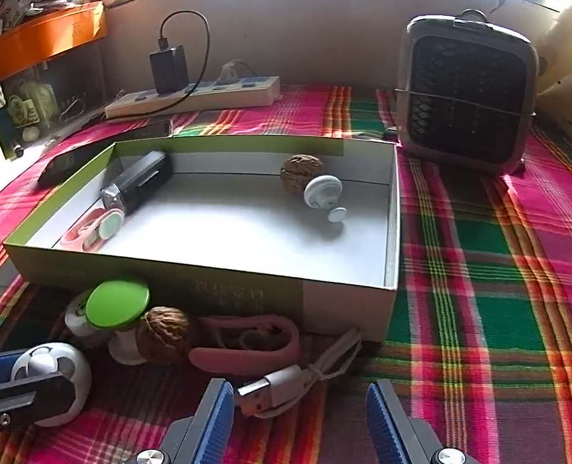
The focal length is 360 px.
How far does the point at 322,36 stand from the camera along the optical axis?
20.43 inches

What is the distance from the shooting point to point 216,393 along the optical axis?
0.100 meters

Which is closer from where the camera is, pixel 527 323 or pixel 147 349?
pixel 147 349

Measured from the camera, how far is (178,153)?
0.290 metres

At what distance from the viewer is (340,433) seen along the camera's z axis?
12.4 centimetres

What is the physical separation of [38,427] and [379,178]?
0.266 m

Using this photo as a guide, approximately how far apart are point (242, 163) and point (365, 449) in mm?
223

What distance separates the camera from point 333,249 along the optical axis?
209 millimetres

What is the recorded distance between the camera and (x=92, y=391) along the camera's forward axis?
14.3cm

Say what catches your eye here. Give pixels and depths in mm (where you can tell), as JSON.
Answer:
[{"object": "white USB cable", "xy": [276, 391]}, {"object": "pink strap", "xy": [249, 356], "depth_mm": 137}, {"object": "heater", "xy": [468, 91], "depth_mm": 247}]

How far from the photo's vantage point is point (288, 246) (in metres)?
0.213

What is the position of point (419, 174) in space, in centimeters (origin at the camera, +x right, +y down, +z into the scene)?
(10.9, -5.0, 28.5)

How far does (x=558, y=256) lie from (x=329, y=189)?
0.545 ft

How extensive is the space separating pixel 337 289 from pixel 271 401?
0.166ft

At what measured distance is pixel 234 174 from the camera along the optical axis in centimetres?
28.9

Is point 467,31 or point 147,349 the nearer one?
point 147,349

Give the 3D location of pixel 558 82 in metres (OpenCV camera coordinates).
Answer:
(0.373, -0.233, 0.375)

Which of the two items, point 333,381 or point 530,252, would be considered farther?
point 530,252
